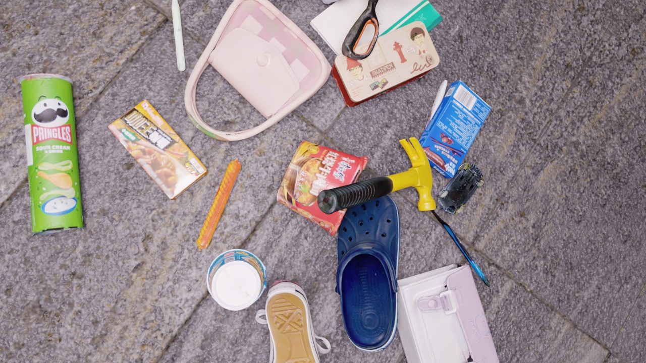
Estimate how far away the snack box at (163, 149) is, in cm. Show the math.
Edge pixels: (126, 113), (189, 186)
Actual size across the line of sight ≈ 15.7 cm
Size in the image = √((189 - 126)² + (186 - 113)²) = 96 px
Focal length ≈ 460 px
Depth = focal length · actual size / size in the image = 460 · 15.7 / 96 = 75.2 cm
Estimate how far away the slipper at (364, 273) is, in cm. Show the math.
Edge pixels: (372, 200), (366, 351)
Actual size across the line of sight ≈ 23.7 cm
Size in the image = √((372 - 366)² + (351 - 200)²) = 151 px
Depth = focal length · actual size / size in the image = 460 · 23.7 / 151 = 72.2 cm
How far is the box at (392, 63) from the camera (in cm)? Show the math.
Edge pixels: (337, 85), (432, 42)
Actual size across the line of sight ≈ 18.0 cm
Size in the image = √((432 - 337)² + (85 - 42)²) = 104 px
Depth = focal length · actual size / size in the image = 460 · 18.0 / 104 = 79.6 cm
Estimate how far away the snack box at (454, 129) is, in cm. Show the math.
Edge pixels: (473, 91), (431, 166)
Actual size across the line of sight ≈ 15.5 cm
Size in the image = √((473 - 431)² + (166 - 91)²) = 86 px
Depth = focal length · actual size / size in the image = 460 · 15.5 / 86 = 82.9 cm
